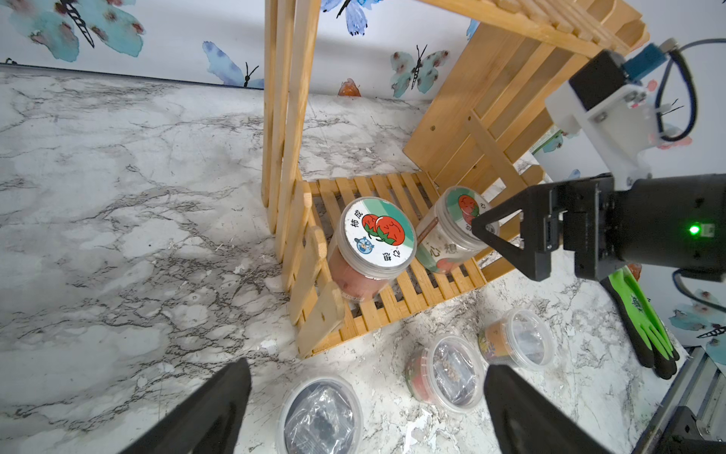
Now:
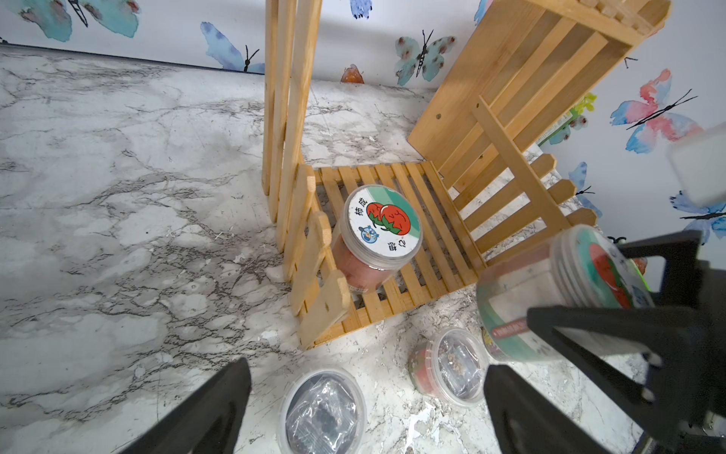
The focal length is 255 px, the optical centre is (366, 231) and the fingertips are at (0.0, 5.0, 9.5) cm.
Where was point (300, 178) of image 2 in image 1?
[297, 193]
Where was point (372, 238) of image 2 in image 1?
[367, 248]
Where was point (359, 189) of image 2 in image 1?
[354, 202]
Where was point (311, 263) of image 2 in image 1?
[309, 274]
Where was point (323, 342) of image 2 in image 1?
[321, 351]
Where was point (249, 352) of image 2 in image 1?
[249, 361]
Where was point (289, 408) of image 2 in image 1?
[287, 415]
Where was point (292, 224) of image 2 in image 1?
[290, 236]
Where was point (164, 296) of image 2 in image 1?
[166, 307]
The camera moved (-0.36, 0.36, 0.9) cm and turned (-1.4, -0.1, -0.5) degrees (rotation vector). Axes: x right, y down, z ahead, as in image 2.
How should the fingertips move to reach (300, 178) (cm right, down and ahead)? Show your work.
In image 1: (297, 193)
Lens distortion: small
Corrected for the turn = (297, 193) rotated by (1.4, 0.1, 0.5) degrees = (298, 186)
Parallax in y = 186 − 178 = 8 px, too small to triangulate
Depth by eye ≈ 17.2 cm
Right of the camera ≈ -4.5 cm
Down from the camera ≈ -3.4 cm
From the fingertips = (right, down, depth) − fingertips = (-4.5, -3.4, 17.2) − (0.0, 5.0, 9.5) = (-4.5, -8.4, 7.7) cm
Between the fingers? no
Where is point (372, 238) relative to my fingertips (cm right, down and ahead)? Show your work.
In image 1: (367, 248)
Lens distortion: small
Corrected for the turn = (367, 248) rotated by (1.4, 0.1, 0.5) degrees = (367, 242)
Parallax in x = 367 − 372 = -5 px, too small to triangulate
Depth by eye ≈ 22.8 cm
Right of the camera = (x − centre x) × depth ÷ focal length = (372 − 366) × 22.8 ÷ 255 = 0.5 cm
Down from the camera = (y − centre y) × depth ÷ focal length = (238 − 231) × 22.8 ÷ 255 = 0.6 cm
From the fingertips = (right, down, depth) − fingertips = (0.5, 0.6, 22.8) − (0.0, 5.0, 9.5) = (0.5, -4.4, 13.3) cm
Between the fingers? no
